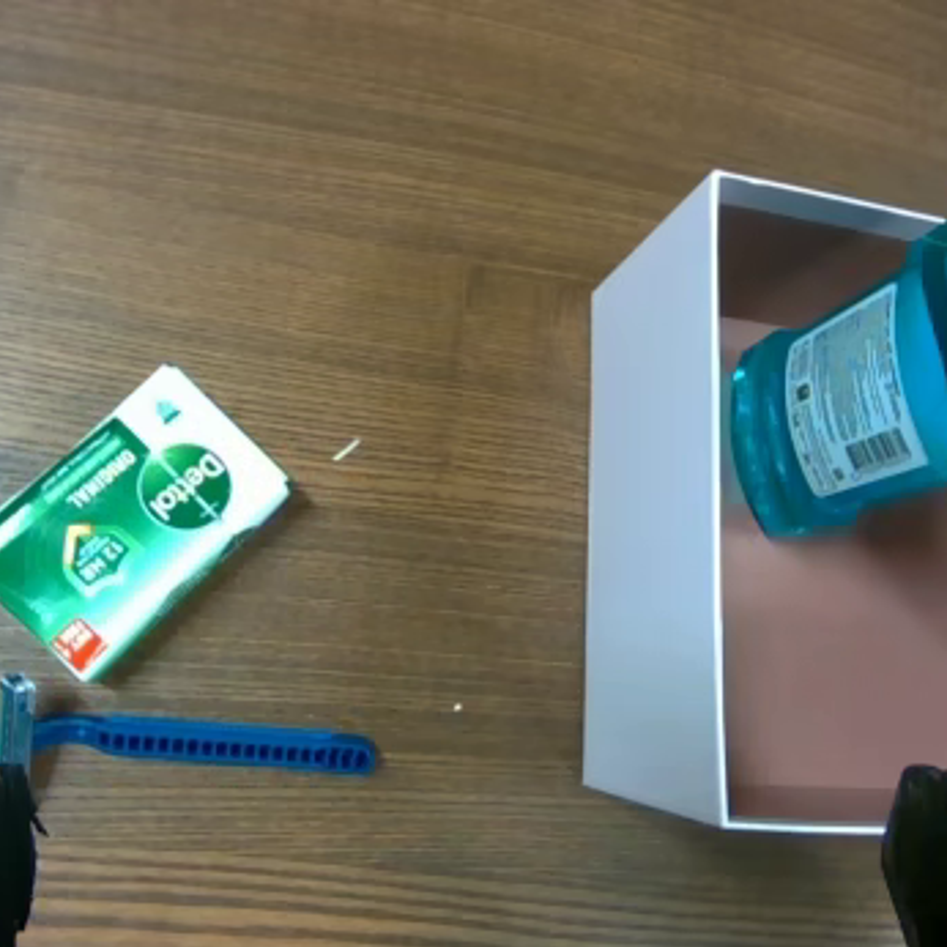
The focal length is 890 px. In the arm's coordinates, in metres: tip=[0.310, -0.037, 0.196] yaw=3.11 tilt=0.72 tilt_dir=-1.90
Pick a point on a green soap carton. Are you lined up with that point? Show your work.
Green soap carton: at (113, 535)
Spot straight below the gripper: (304, 733)
Offset right in the picture ≈ -0.061 m
Offset up in the picture ≈ 0.058 m
Picture right, in the arm's axes = (cos(yaw), sin(yaw)) = (cos(3.11), sin(3.11)) = (-1.000, 0.032)
Picture up, in the arm's axes = (-sin(yaw), cos(yaw)) = (-0.032, -1.000)
Move = offset right × picture right + offset up × picture up = -0.061 × (-1.000, 0.032) + 0.058 × (-0.032, -1.000) = (0.059, -0.060) m
New position = tip + move = (0.310, -0.037) + (0.059, -0.060) = (0.369, -0.097) m
Distance to move = √(0.059² + (-0.060)²) = 0.084 m
Lined up (within 0.02 m)? 0.084 ≥ 0.02, so no
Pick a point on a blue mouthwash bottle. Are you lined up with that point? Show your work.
Blue mouthwash bottle: at (929, 395)
Spot straight below the gripper: (304, 733)
Offset right in the picture ≈ 0.165 m
Offset up in the picture ≈ 0.096 m
Picture right, in the arm's axes = (cos(yaw), sin(yaw)) = (cos(3.11), sin(3.11)) = (-1.000, 0.032)
Picture up, in the arm's axes = (-sin(yaw), cos(yaw)) = (-0.032, -1.000)
Move = offset right × picture right + offset up × picture up = 0.165 × (-1.000, 0.032) + 0.096 × (-0.032, -1.000) = (-0.168, -0.091) m
New position = tip + move = (0.310, -0.037) + (-0.168, -0.091) = (0.142, -0.128) m
Distance to move = √((-0.168)² + (-0.091)²) = 0.191 m
Lined up (within 0.02 m)? 0.191 ≥ 0.02, so no
